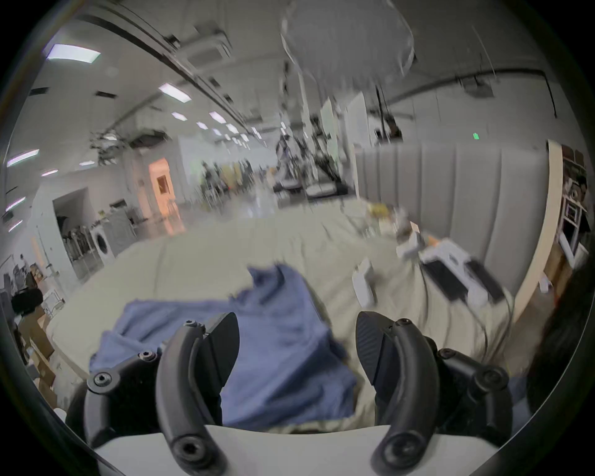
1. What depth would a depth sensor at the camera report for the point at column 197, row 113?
5.37 meters
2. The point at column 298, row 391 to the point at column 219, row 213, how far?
4.32 meters
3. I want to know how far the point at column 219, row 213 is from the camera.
3.99 meters
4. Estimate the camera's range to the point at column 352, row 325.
0.31 meters
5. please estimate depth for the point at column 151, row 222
5.10 meters
